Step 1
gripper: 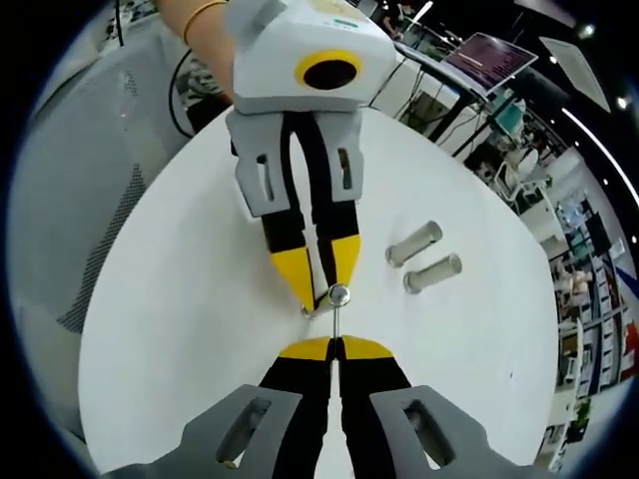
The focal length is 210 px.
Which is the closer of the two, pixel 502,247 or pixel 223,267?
Pixel 223,267.
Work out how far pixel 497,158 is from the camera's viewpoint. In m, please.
1.546 meters.
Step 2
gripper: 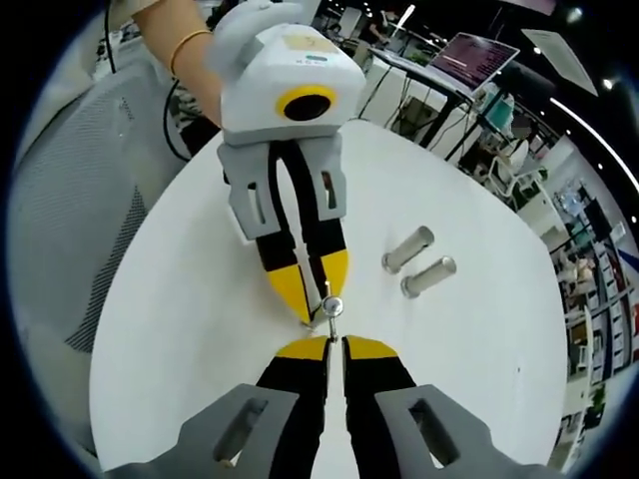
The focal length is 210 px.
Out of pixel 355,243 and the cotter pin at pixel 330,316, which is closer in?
The cotter pin at pixel 330,316.
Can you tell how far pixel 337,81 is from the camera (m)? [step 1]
0.072 meters.
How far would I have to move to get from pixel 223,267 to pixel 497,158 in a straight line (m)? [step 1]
2.467 meters.
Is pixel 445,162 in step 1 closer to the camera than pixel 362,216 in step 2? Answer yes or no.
No.
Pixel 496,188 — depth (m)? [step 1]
1.593 meters.
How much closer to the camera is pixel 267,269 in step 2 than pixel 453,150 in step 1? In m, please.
1.464 meters.
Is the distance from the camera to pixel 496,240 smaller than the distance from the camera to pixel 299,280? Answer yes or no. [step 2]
No.
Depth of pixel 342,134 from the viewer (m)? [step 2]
0.346 meters.
